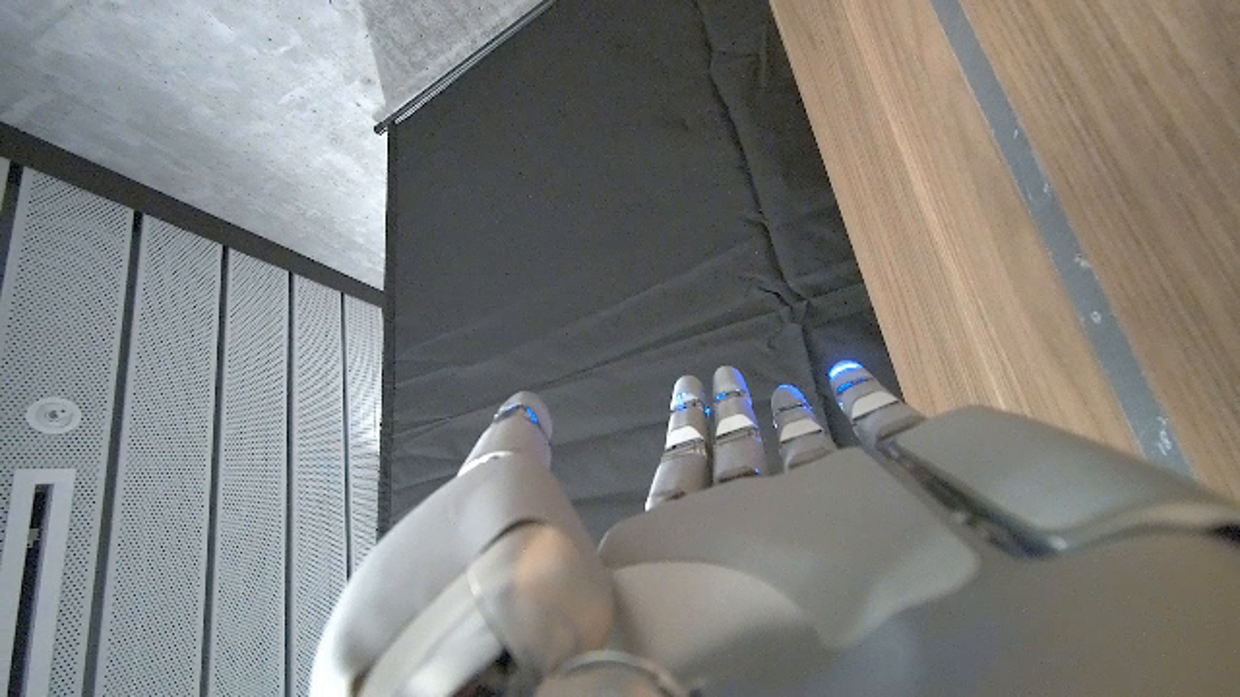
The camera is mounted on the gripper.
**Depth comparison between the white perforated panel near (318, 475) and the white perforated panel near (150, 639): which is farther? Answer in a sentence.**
Of the pair the white perforated panel near (318, 475) and the white perforated panel near (150, 639), the one farther out is the white perforated panel near (318, 475).

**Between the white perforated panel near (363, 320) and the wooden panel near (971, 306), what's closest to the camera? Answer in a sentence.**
From the camera's viewpoint, the closer of the white perforated panel near (363, 320) and the wooden panel near (971, 306) is the wooden panel.

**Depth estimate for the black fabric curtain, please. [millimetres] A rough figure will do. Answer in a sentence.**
The black fabric curtain has a depth from the camera of 737 millimetres.

